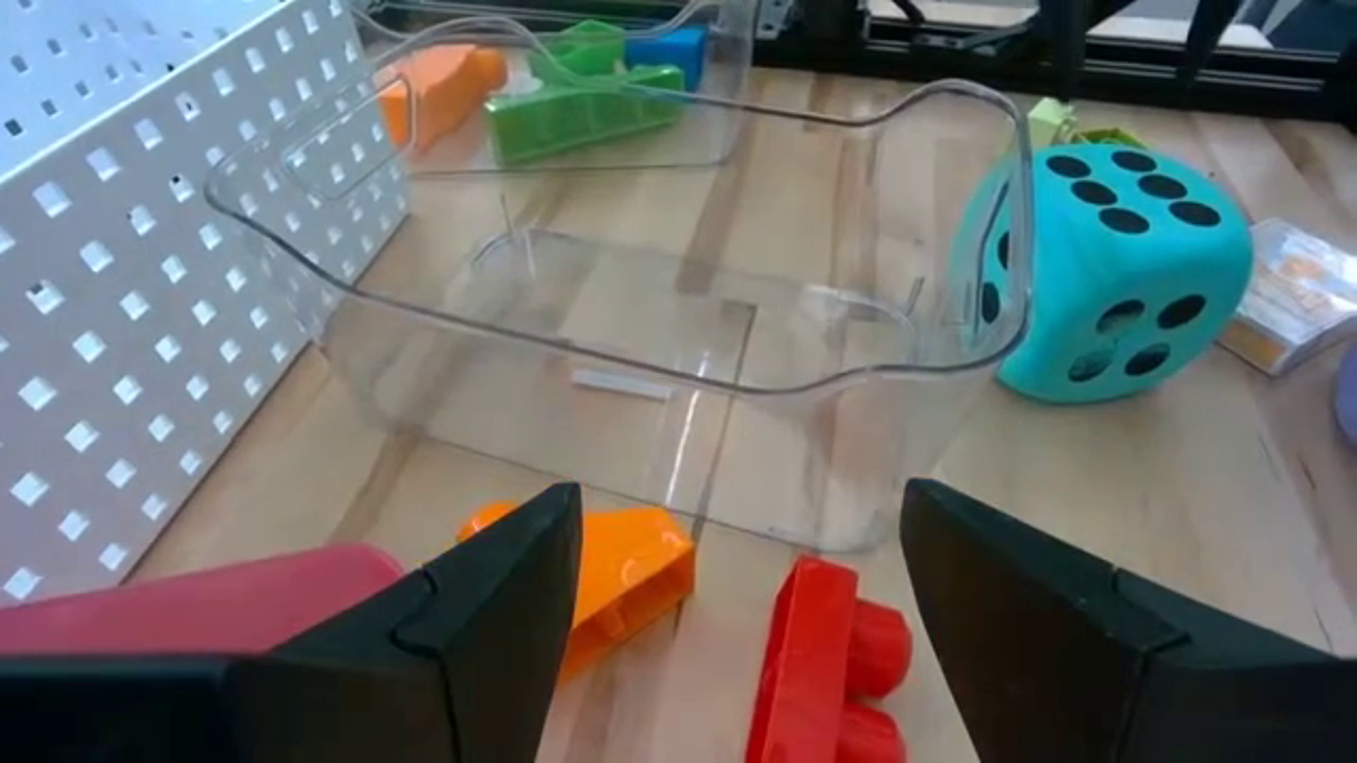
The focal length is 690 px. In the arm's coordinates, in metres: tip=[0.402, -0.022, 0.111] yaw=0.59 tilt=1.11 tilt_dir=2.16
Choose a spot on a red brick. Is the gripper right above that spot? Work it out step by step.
Red brick: pixel (834, 668)
Where the gripper would land: (715, 748)
Gap right in the image ≈ 0.032 m
Gap up in the image ≈ 0.011 m
Image right, in the arm's axes = (cos(yaw), sin(yaw)) = (cos(0.59), sin(0.59)) = (0.831, 0.556)
Image up, in the arm's axes = (-sin(yaw), cos(yaw)) = (-0.556, 0.831)
Move = gap right · image right + gap up · image up = 0.032 · (0.831, 0.556) + 0.011 · (-0.556, 0.831) = (0.020, 0.027) m
Target = tip + move = (0.402, -0.022) + (0.020, 0.027) = (0.422, 0.005) m
Distance to move = √(0.020² + 0.027²) = 0.034 m
Lined up (within 0.02 m)? 0.034 ≥ 0.02, so no
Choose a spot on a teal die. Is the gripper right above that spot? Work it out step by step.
Teal die: pixel (1103, 268)
Where the gripper would land: (715, 748)
Gap right in the image ≈ 0.138 m
Gap up in the image ≈ 0.136 m
Image right, in the arm's axes = (cos(yaw), sin(yaw)) = (cos(0.59), sin(0.59)) = (0.831, 0.556)
Image up, in the arm's axes = (-sin(yaw), cos(yaw)) = (-0.556, 0.831)
Move = gap right · image right + gap up · image up = 0.138 · (0.831, 0.556) + 0.136 · (-0.556, 0.831) = (0.039, 0.190) m
Target = tip + move = (0.402, -0.022) + (0.039, 0.190) = (0.441, 0.168) m
Distance to move = √(0.039² + 0.190²) = 0.194 m
Lined up (within 0.02 m)? 0.194 ≥ 0.02, so no
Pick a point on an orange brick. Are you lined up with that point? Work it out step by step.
Orange brick: pixel (605, 571)
Where the gripper would land: (715, 748)
Gap right in the image ≈ -0.033 m
Gap up in the image ≈ 0.042 m
Image right, in the arm's axes = (cos(yaw), sin(yaw)) = (cos(0.59), sin(0.59)) = (0.831, 0.556)
Image up, in the arm's axes = (-sin(yaw), cos(yaw)) = (-0.556, 0.831)
Move = gap right · image right + gap up · image up = -0.033 · (0.831, 0.556) + 0.042 · (-0.556, 0.831) = (-0.051, 0.017) m
Target = tip + move = (0.402, -0.022) + (-0.051, 0.017) = (0.351, -0.005) m
Distance to move = √((-0.051)² + 0.017²) = 0.054 m
Lined up (within 0.02 m)? 0.054 ≥ 0.02, so no
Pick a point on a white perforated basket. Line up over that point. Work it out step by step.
White perforated basket: pixel (147, 276)
Where the gripper would land: (715, 748)
Gap right in the image ≈ -0.192 m
Gap up in the image ≈ 0.124 m
Image right, in the arm's axes = (cos(yaw), sin(yaw)) = (cos(0.59), sin(0.59)) = (0.831, 0.556)
Image up, in the arm's axes = (-sin(yaw), cos(yaw)) = (-0.556, 0.831)
Move = gap right · image right + gap up · image up = -0.192 · (0.831, 0.556) + 0.124 · (-0.556, 0.831) = (-0.228, -0.004) m
Target = tip + move = (0.402, -0.022) + (-0.228, -0.004) = (0.174, -0.026) m
Distance to move = √((-0.228)² + (-0.004)²) = 0.228 m
Lined up to begin with (within 0.02 m)? 0.228 ≥ 0.02, so no
